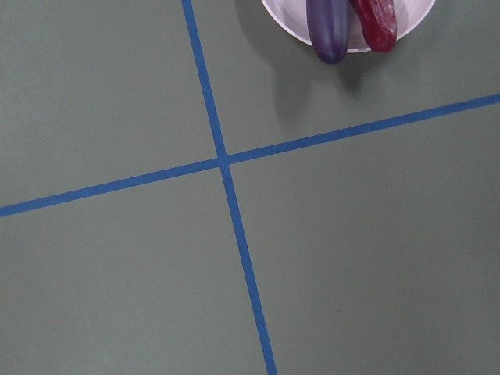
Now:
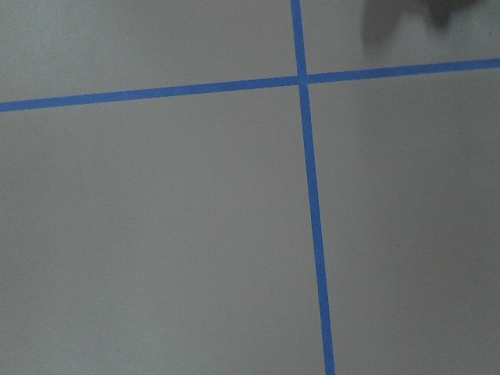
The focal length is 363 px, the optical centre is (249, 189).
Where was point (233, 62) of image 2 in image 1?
[153, 153]
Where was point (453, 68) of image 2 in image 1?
[370, 129]
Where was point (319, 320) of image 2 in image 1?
out of view
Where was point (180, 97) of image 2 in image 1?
[104, 194]
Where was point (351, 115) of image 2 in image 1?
[275, 189]
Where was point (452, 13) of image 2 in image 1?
[362, 75]
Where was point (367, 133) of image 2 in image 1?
[294, 205]
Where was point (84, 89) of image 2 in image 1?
[9, 199]
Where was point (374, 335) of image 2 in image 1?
out of view
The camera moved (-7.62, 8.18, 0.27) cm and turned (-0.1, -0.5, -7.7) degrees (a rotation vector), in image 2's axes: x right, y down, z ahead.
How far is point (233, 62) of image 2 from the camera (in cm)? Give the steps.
Match in image 1: (153, 153)
Lens distortion: small
Without the rotation = (153, 153) rotated by (0.1, 0.5, 7.7) degrees = (162, 140)
Parallax in y = 140 - 62 = 78 px
Pixels from centre = 140 - 189 = -49 px
Depth = (focal length · move down - pixels from centre · move ahead) / parallax = (363 · 8.18 - (-49) · 0.27) / 78 = (2969.34 - (-13.23)) / 78 = 2982.57 / 78 = 38.2 cm
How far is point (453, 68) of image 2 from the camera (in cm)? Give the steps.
Match in image 1: (370, 129)
Lens distortion: small
Without the rotation = (370, 129) rotated by (0.1, 0.5, 7.7) degrees = (381, 145)
Parallax in y = 145 - 68 = 77 px
Pixels from centre = 145 - 189 = -44 px
Depth = (focal length · move down - pixels from centre · move ahead) / parallax = (363 · 8.18 - (-44) · 0.27) / 77 = (2969.34 - (-11.88)) / 77 = 2981.22 / 77 = 38.7 cm
